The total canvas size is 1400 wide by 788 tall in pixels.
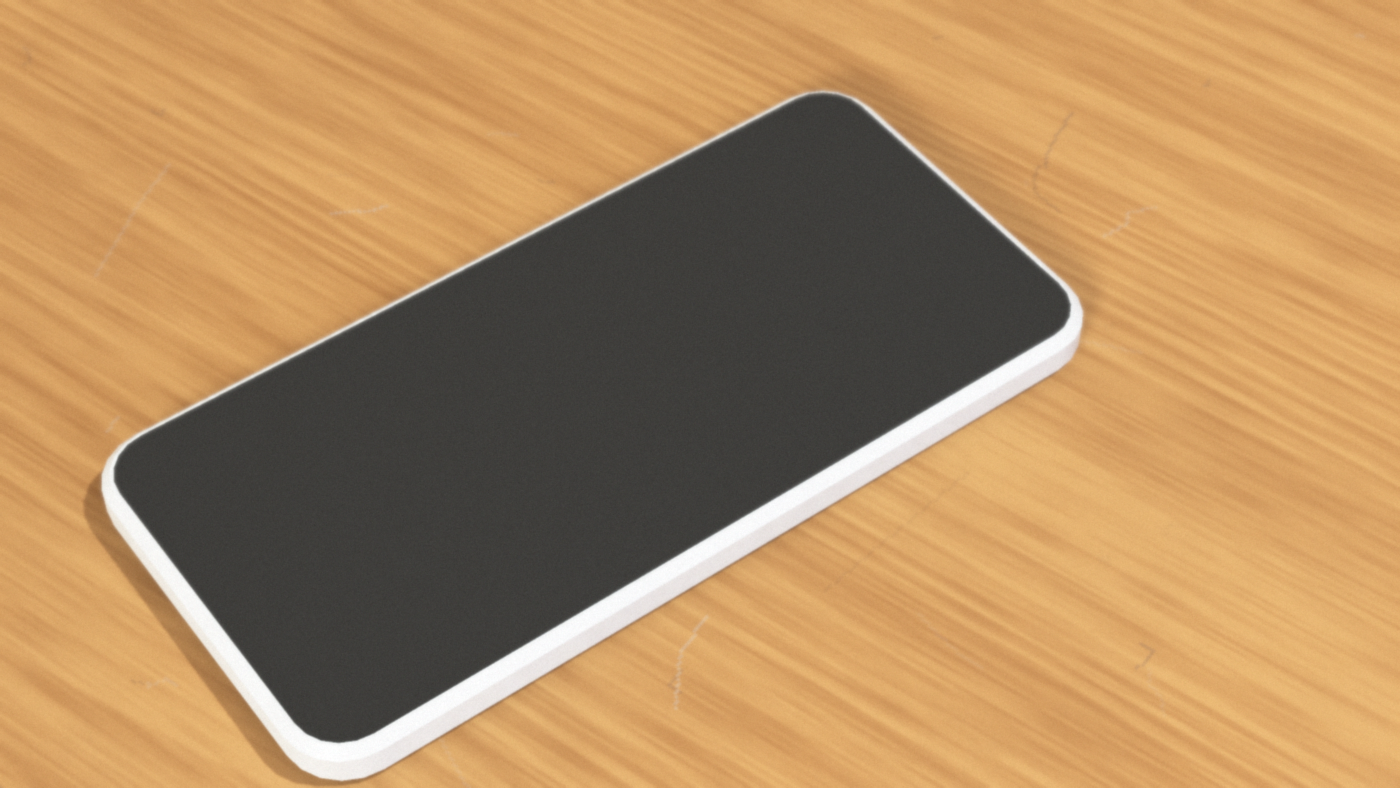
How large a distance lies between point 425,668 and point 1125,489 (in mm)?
114

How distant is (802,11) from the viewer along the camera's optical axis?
1.627 ft

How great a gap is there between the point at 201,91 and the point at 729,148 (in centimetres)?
9.7

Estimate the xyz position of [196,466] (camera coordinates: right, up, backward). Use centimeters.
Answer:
(-7.7, -1.1, -41.5)

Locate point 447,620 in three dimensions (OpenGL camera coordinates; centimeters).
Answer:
(-3.7, -3.3, -39.7)

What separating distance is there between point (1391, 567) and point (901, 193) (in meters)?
0.102

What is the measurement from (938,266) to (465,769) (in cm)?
11.8

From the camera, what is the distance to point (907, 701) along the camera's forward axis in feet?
1.306

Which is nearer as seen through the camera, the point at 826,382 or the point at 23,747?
the point at 23,747

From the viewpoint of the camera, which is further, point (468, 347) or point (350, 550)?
point (468, 347)

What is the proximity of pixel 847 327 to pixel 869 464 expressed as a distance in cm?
2.7

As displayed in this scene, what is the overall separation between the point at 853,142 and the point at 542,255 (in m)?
0.059

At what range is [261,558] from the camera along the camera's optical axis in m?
0.404

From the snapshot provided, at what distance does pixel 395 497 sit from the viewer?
41.1 centimetres

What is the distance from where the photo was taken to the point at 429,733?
389 mm

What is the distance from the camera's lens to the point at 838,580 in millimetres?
412

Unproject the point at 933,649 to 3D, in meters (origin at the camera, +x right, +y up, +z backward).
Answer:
(0.035, -0.038, -0.404)

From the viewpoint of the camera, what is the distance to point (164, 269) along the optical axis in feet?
1.486

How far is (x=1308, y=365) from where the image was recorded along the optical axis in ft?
1.447

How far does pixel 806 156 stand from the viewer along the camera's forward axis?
0.460m

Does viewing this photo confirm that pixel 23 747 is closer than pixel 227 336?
Yes
